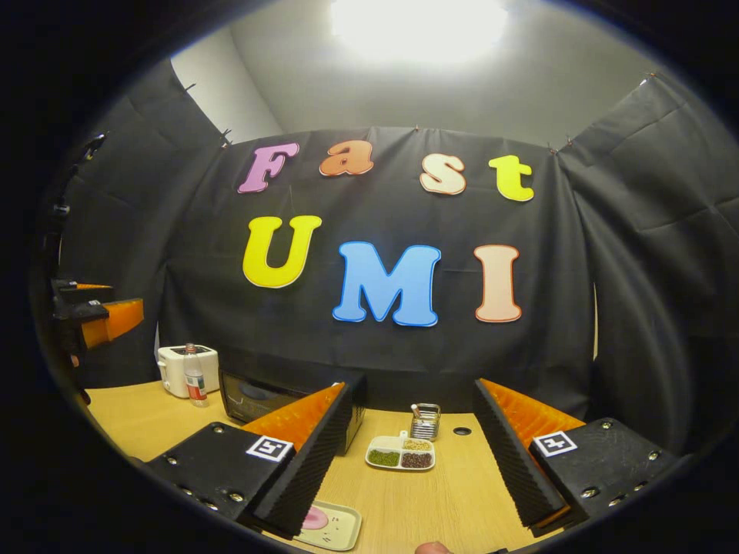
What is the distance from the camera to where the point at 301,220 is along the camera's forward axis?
89.2 cm

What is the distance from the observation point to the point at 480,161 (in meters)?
0.851

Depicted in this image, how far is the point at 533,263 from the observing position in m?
0.706

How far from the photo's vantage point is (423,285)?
0.748m

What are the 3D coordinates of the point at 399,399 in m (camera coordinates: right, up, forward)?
(0.084, -0.448, 0.696)

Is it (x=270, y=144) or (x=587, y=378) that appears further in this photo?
(x=270, y=144)

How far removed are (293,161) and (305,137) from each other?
198 mm

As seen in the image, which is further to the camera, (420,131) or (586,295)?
(420,131)

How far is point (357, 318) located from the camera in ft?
2.489

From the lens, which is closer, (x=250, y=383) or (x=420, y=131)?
(x=250, y=383)

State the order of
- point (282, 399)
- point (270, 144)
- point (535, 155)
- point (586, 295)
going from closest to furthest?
1. point (282, 399)
2. point (586, 295)
3. point (535, 155)
4. point (270, 144)

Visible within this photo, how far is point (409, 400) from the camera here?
692mm

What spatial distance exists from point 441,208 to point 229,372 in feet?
2.839

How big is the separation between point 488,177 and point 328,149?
0.730m

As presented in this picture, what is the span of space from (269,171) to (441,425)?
1.348 metres

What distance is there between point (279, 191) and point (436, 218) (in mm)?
676

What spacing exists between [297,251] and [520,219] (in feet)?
2.710

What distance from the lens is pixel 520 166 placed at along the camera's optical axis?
814 millimetres

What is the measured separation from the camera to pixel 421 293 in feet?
2.436

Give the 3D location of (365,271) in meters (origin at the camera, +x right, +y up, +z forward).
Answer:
(-0.014, 0.021, 0.791)

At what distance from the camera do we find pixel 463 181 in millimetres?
830

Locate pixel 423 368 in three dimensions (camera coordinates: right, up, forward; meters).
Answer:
(0.161, -0.325, 0.700)

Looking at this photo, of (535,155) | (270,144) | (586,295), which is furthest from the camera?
(270,144)
